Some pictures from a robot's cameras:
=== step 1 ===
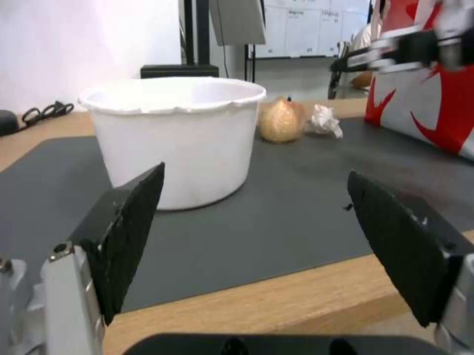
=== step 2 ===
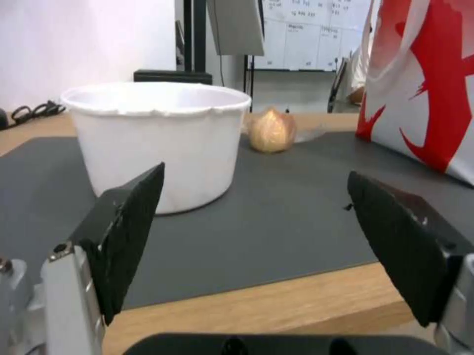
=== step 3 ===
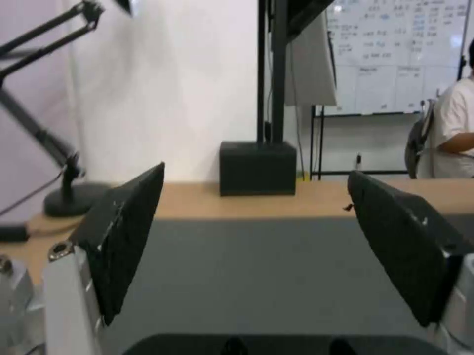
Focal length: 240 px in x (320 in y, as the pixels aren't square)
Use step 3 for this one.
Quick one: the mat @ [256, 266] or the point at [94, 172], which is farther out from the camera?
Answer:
The point at [94, 172] is more distant.
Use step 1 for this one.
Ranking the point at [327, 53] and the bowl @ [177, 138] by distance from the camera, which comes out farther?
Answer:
the point at [327, 53]
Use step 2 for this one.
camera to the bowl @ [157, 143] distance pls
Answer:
Close to 9.1 inches.
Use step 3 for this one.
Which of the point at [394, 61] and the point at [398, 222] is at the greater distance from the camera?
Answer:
Looks like the point at [394, 61].
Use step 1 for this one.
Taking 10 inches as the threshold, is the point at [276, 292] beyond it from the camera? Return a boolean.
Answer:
false
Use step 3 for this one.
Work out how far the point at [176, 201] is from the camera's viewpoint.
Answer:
Somewhere near 24.1 inches.
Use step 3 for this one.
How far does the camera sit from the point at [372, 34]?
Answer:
Maybe 99.9 inches.
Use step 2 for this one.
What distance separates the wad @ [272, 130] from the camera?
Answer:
Somewhere near 17.6 inches.
